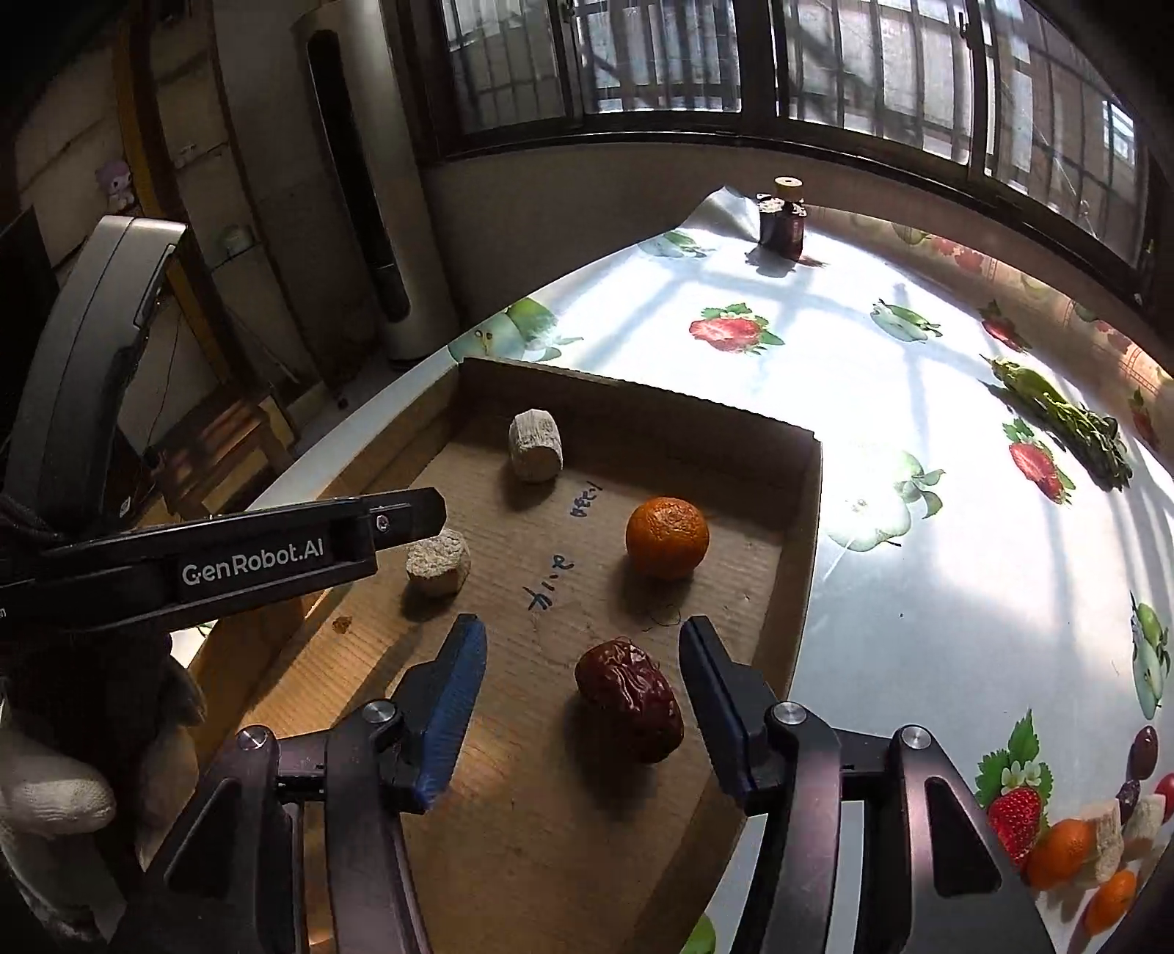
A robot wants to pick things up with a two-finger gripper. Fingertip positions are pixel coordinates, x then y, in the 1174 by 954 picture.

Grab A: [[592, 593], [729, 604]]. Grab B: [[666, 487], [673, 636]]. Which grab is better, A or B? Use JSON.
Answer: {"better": "B", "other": "slips"}

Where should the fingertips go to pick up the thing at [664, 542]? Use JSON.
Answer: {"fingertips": [[602, 547], [729, 558]]}

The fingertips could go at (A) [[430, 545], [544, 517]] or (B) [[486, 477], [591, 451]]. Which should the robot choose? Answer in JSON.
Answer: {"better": "B", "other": "misses"}

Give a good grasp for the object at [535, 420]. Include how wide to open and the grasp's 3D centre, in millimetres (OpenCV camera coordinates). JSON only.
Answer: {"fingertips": [[493, 465], [583, 450]], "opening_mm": 47, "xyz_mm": [-21, -25, 230]}

